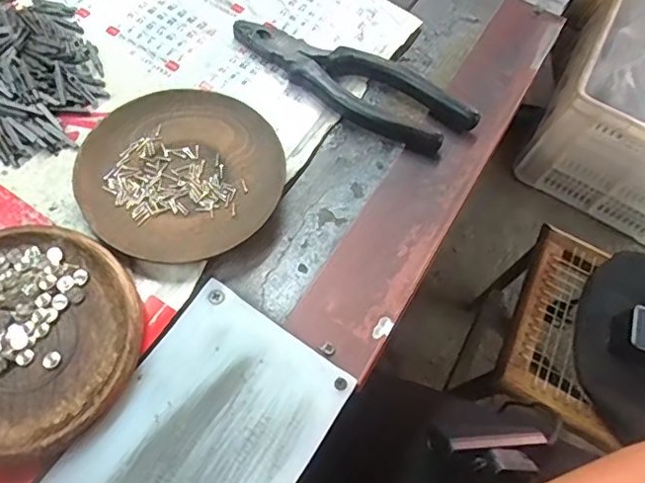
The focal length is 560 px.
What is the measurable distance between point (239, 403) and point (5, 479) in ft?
0.354

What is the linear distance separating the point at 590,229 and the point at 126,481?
1142 mm

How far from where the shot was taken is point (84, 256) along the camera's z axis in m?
0.291

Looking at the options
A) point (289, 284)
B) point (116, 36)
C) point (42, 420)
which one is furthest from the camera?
point (116, 36)

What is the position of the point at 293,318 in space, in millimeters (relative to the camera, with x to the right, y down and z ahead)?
(-16, 42, 304)

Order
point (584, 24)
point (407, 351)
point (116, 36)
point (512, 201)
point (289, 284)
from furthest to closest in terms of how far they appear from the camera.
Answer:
point (584, 24)
point (512, 201)
point (407, 351)
point (116, 36)
point (289, 284)

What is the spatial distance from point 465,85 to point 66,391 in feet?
1.026

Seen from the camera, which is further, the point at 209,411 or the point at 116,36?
the point at 116,36

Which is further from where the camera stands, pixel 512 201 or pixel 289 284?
pixel 512 201

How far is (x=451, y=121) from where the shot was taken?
36.9cm

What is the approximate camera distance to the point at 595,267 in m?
0.756

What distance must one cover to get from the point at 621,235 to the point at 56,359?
1163 millimetres

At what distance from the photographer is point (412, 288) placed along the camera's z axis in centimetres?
31.7

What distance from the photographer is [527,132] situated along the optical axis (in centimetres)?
116.1

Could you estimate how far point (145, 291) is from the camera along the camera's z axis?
11.73 inches

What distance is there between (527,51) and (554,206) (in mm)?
848

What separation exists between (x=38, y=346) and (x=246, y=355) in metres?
0.103

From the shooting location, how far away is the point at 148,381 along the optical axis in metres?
0.272

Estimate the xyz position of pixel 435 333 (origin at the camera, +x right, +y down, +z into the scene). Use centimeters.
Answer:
(20.5, 16.7, 103.5)

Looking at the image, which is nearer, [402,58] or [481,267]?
[402,58]

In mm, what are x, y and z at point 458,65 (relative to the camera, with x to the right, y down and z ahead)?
(98, -127, 402)

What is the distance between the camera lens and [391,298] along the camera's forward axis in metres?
0.313

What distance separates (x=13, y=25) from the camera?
0.358 metres
